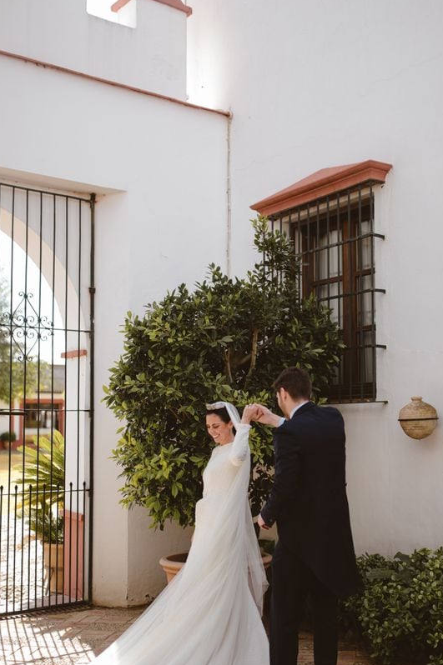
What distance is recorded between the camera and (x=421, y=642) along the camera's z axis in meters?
4.55

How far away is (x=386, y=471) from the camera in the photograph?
224 inches

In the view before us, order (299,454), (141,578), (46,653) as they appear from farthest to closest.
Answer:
(141,578)
(46,653)
(299,454)

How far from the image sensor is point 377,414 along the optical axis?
228 inches

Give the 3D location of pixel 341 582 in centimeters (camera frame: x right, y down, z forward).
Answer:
(62, 129, 398)

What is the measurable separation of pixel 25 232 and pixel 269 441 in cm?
293

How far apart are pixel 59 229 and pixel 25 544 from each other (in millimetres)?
5057

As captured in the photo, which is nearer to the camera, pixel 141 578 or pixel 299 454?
pixel 299 454

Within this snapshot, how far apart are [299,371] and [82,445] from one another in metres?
3.25

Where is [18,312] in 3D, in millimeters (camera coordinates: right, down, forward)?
(-1659, -166, 6479)

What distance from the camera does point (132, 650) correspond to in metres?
4.38

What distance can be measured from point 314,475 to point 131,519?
2.99m

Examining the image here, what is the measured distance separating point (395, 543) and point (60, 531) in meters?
3.30

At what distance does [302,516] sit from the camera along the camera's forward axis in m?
4.08

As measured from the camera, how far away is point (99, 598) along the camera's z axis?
6.73 meters

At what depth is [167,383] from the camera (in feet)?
18.4

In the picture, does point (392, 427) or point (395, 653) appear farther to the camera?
point (392, 427)

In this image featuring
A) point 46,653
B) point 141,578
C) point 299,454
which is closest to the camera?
point 299,454

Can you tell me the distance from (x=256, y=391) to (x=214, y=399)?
0.42m

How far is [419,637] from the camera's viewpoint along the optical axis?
452cm

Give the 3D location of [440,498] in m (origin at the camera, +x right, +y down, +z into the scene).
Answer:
(1.49, 1.13, 5.25)

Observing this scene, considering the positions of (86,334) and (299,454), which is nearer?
(299,454)

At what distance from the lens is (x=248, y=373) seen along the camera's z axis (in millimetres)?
5946
